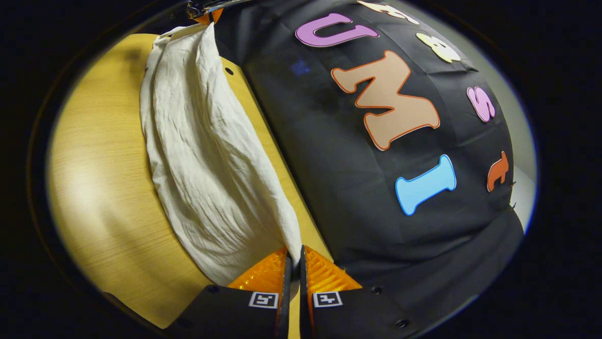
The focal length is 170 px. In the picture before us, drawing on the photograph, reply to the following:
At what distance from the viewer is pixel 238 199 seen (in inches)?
6.16

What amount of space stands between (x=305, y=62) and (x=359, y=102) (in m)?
0.28

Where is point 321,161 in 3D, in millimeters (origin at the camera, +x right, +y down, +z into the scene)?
(74, -33, 579)

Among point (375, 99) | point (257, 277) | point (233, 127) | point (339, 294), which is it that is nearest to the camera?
point (339, 294)

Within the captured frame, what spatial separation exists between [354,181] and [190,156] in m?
0.51

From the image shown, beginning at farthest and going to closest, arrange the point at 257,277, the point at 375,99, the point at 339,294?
1. the point at 375,99
2. the point at 257,277
3. the point at 339,294

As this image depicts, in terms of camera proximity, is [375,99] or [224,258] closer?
[224,258]

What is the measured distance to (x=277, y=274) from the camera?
0.09m

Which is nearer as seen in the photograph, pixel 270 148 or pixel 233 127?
pixel 233 127

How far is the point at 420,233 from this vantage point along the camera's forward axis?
0.48 meters

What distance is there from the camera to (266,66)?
57.3 cm

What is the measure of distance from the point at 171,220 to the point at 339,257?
25.92 inches

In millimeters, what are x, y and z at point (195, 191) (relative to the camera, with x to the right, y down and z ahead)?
(-115, 26, 151)

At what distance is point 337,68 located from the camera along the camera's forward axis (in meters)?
0.49

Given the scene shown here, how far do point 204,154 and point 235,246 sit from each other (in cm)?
12.6

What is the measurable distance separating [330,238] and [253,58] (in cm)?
98.0

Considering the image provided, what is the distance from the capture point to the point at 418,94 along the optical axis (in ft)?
1.37

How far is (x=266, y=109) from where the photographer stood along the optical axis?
63.2 centimetres

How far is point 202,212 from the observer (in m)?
0.15

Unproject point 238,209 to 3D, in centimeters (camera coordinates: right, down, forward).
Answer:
(-6.6, 4.8, 15.7)

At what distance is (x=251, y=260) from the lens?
0.15 m

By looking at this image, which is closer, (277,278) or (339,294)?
(339,294)

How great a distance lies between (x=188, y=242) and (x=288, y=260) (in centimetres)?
16.2
